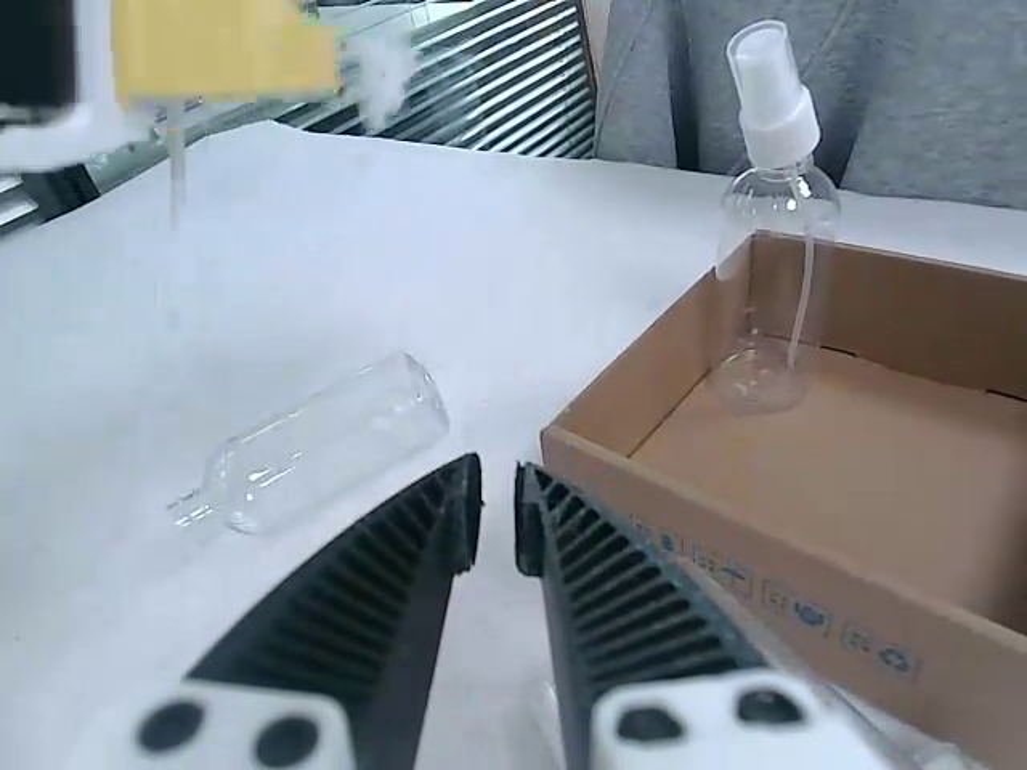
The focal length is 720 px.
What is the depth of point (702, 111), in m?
0.499
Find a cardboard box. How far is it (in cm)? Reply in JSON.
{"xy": [860, 514], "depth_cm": 26.2}
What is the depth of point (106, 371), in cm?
38.9
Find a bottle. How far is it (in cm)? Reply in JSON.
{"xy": [764, 329], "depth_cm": 30.7}
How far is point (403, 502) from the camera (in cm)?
11.8
